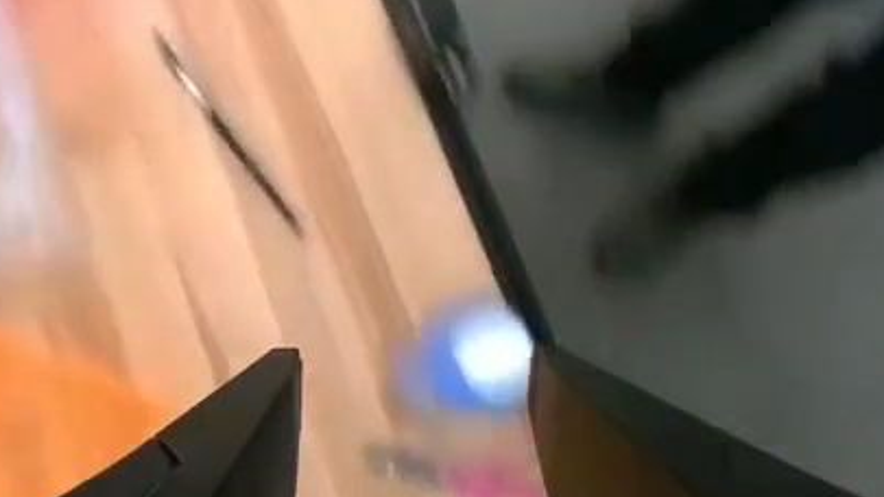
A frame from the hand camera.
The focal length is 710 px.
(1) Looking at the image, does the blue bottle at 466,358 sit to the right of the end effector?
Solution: yep
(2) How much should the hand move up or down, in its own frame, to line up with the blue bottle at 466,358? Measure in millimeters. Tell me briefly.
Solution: Go 150 mm down.
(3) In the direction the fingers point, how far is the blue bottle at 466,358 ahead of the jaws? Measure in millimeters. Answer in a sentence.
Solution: The forward offset of the blue bottle at 466,358 from the gripper's fingertips along the gripper's pointing direction is 281 mm.
